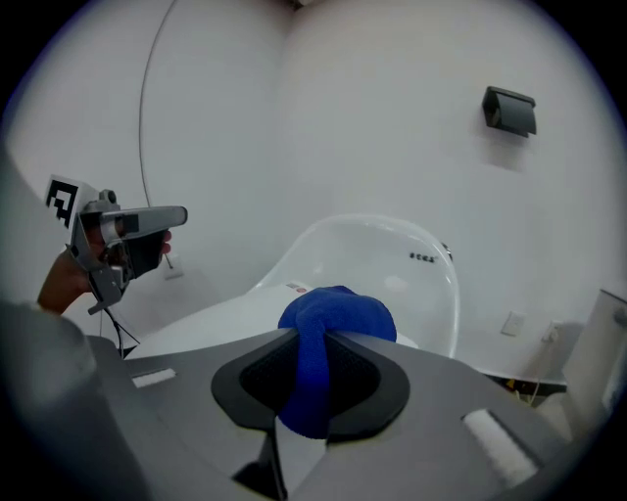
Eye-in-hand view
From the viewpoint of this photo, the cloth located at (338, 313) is 105 mm away.
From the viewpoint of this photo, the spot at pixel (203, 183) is 548 mm away.
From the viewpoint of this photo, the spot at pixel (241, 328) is 217 mm away.
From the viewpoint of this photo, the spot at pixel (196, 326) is 206 mm away.
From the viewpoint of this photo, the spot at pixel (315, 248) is 375 mm away.
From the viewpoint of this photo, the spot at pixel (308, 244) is 385 mm away.
